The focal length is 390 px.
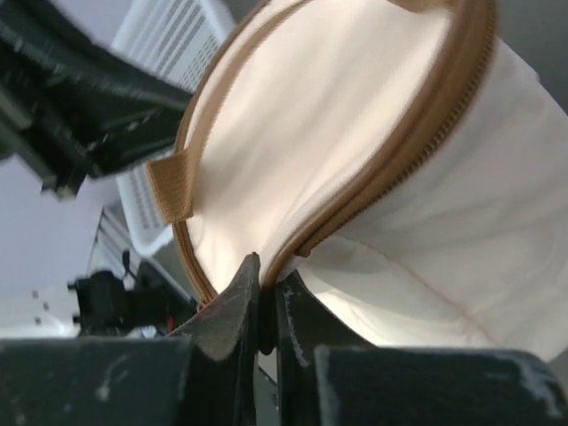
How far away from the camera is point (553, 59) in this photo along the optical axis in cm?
29.6

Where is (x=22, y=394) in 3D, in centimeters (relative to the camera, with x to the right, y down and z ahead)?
(-2.1, 1.5, 3.1)

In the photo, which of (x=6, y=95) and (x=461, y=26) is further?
(x=6, y=95)

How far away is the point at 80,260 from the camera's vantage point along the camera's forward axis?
83.3cm

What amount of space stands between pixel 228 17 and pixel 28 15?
1.278ft

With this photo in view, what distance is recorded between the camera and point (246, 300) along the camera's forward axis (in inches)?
3.90

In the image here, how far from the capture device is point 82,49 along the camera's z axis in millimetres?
202

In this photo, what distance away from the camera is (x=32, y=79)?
19.1cm

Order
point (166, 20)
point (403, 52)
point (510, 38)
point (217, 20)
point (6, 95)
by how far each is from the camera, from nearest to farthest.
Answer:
point (403, 52) < point (6, 95) < point (510, 38) < point (217, 20) < point (166, 20)

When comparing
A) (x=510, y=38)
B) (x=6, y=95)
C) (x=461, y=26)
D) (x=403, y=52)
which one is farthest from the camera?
(x=510, y=38)

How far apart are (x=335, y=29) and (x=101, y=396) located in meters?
0.16

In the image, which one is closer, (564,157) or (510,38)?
(564,157)

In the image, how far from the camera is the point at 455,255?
0.19 m

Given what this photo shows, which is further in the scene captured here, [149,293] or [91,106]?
[149,293]

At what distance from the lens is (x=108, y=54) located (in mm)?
213

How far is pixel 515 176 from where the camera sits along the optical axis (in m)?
0.18

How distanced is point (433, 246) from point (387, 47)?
0.308 ft

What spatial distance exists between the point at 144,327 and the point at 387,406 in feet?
2.04

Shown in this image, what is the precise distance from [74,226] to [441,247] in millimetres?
793

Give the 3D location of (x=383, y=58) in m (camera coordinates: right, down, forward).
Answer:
(0.038, -0.059, 0.147)

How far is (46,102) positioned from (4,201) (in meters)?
0.63

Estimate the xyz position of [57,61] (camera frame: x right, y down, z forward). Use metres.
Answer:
(-0.110, -0.073, 0.185)

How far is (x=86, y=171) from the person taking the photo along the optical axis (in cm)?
22.7
